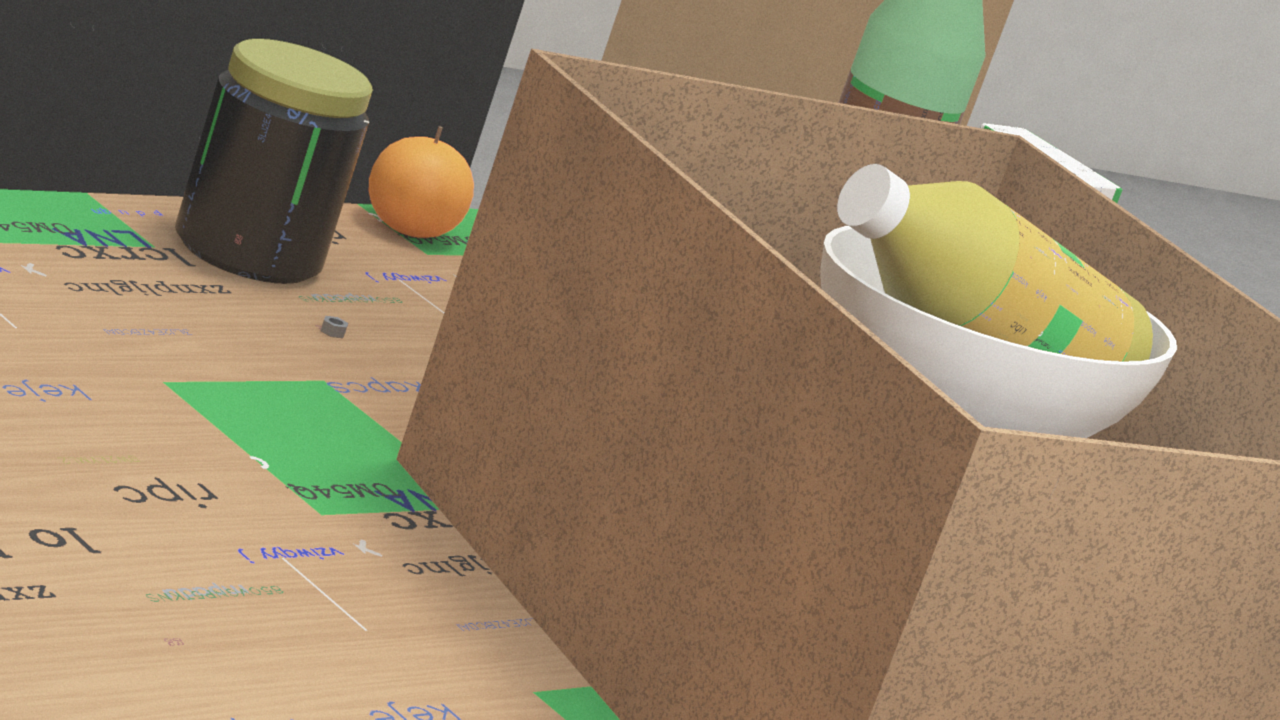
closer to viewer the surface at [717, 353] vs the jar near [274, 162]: surface at [717, 353]
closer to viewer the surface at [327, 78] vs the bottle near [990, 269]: bottle near [990, 269]
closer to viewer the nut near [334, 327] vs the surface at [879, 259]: surface at [879, 259]
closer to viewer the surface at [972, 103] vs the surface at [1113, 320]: surface at [1113, 320]
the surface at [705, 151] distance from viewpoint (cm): 162
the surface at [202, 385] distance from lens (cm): 163
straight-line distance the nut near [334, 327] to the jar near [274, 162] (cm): 10
